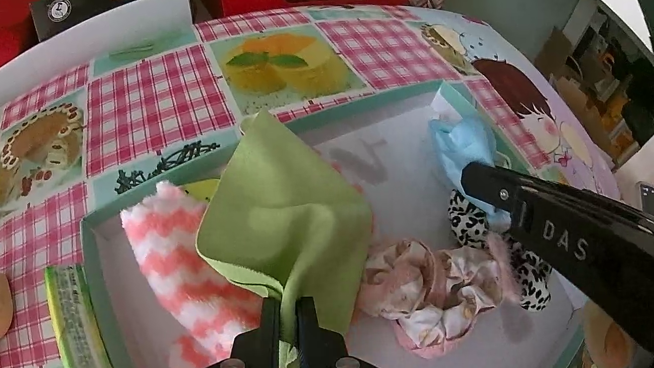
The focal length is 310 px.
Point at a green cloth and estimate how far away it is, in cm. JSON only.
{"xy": [285, 228], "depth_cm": 13.3}
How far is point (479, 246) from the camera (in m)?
0.156
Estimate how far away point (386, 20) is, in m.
0.306
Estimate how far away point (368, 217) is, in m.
0.148
